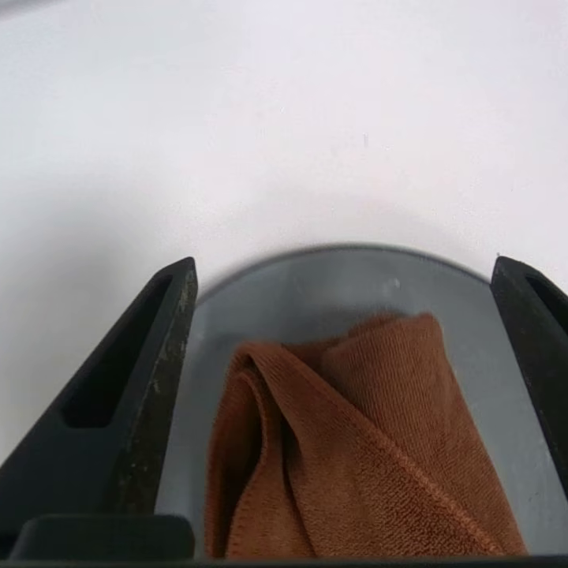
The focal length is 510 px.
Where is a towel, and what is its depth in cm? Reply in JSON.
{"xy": [353, 472], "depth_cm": 18.3}
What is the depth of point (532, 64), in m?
0.271
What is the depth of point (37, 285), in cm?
28.9
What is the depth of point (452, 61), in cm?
27.9
